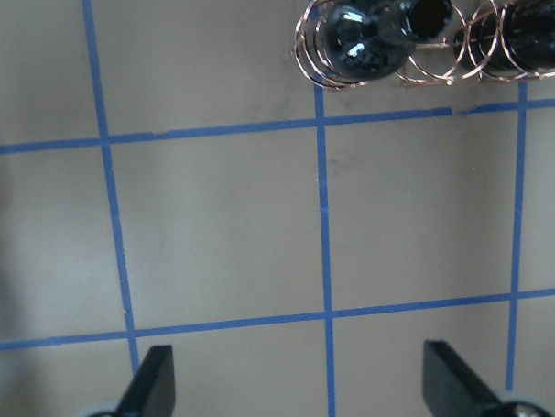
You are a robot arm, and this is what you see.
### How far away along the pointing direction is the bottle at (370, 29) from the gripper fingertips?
Approx. 14.9 cm.

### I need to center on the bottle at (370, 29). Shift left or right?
Right.

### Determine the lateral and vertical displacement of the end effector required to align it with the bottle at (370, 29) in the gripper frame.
6.0 cm to the right / 15.6 cm up.

